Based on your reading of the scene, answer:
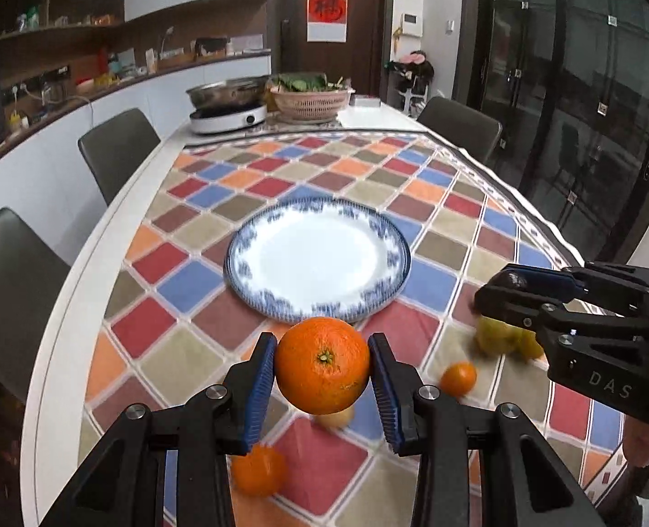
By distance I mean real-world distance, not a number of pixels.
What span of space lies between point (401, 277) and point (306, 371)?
227mm

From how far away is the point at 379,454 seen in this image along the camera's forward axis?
17.9 centimetres

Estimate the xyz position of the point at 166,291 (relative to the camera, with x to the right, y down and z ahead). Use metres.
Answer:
(-0.189, 0.033, 0.296)

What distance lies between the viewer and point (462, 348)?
24.8cm

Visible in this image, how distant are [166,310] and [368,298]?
22.2 cm

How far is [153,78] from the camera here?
4.345 feet

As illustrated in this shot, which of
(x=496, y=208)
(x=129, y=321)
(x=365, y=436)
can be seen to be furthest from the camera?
(x=496, y=208)

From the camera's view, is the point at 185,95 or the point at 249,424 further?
the point at 185,95

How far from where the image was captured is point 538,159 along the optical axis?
112.3 cm

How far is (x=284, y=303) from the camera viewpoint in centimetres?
27.7

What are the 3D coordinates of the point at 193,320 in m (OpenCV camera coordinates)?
(-0.138, 0.060, 0.269)

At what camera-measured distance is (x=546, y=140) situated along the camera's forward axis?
1026 mm

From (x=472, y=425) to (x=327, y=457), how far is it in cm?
16.2

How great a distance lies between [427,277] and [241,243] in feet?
0.763

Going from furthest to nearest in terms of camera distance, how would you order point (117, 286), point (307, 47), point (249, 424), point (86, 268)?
point (307, 47)
point (86, 268)
point (117, 286)
point (249, 424)

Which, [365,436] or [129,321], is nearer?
[365,436]

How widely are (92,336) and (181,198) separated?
0.980 ft

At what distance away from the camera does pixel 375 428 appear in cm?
19.6

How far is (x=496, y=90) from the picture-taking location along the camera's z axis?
132.3cm

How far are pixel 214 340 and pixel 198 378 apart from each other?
43 millimetres

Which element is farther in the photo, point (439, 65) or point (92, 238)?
point (439, 65)

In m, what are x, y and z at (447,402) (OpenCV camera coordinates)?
(0.034, 0.039, 0.066)

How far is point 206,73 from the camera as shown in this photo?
1444 mm
